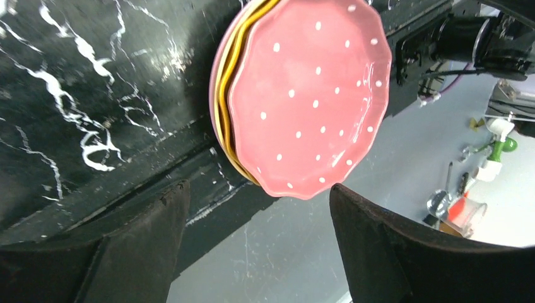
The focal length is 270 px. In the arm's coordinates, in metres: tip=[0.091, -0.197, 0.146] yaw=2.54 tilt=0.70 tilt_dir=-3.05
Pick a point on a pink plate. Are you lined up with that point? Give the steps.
Pink plate: at (309, 91)
Spot straight below the gripper: (180, 119)
Gap right in the picture ≈ 0.111 m
Gap up in the picture ≈ 0.023 m
Picture right, in the arm's axes = (cos(yaw), sin(yaw)) = (cos(2.54), sin(2.54)) = (-0.824, 0.566)
Picture up, in the arm's axes = (-sin(yaw), cos(yaw)) = (-0.566, -0.824)
Move = gap right · picture right + gap up · picture up = 0.111 · (-0.824, 0.566) + 0.023 · (-0.566, -0.824) = (-0.104, 0.044) m
Target = tip + move = (0.091, -0.197) + (-0.104, 0.044) = (-0.013, -0.153) m
Length of the move = √((-0.104)² + 0.044²) = 0.113 m
Lined up (within 0.02 m)? 0.113 ≥ 0.02, so no
